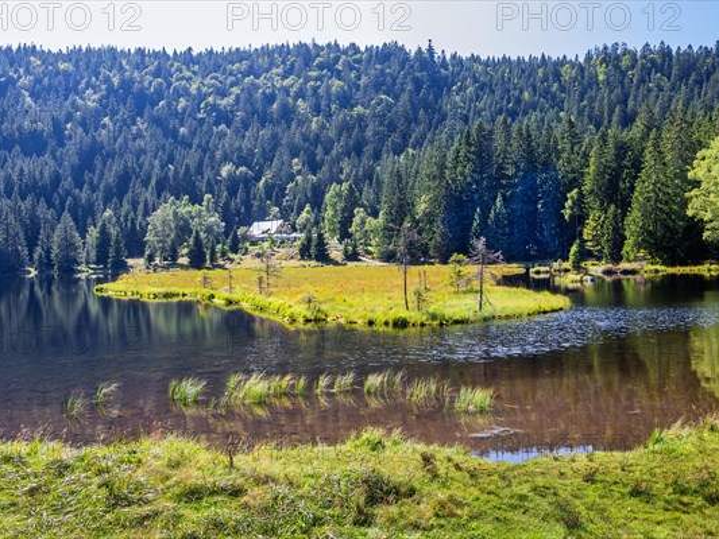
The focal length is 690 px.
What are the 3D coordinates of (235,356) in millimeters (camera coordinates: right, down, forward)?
(-6642, 4660, 37055)

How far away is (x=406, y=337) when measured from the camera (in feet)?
135

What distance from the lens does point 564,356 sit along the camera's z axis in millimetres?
33447

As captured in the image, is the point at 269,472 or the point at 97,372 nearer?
the point at 269,472

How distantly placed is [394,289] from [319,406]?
38496 millimetres

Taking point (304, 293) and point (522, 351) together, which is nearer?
point (522, 351)

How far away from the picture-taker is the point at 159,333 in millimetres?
47424

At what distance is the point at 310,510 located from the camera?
37.2 feet

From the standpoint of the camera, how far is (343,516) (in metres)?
11.3

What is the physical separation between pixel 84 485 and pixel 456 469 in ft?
23.0

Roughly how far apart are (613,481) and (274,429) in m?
12.1

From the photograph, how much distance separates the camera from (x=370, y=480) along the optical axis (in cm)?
1249

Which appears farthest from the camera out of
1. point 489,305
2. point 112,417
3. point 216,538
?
point 489,305

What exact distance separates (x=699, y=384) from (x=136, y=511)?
889 inches

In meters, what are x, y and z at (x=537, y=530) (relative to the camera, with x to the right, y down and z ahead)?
(2.80, 4.10, 10.89)

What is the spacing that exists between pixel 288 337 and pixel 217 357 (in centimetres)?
697

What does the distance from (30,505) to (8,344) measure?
36928mm

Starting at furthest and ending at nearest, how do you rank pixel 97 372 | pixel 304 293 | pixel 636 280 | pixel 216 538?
pixel 636 280
pixel 304 293
pixel 97 372
pixel 216 538

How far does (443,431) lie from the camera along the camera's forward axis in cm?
2128

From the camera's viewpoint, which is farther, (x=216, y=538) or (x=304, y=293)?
(x=304, y=293)

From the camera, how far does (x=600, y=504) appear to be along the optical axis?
39.4ft

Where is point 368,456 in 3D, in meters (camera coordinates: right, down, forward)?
(0.21, 4.14, 15.35)

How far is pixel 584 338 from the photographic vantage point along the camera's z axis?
38231 millimetres
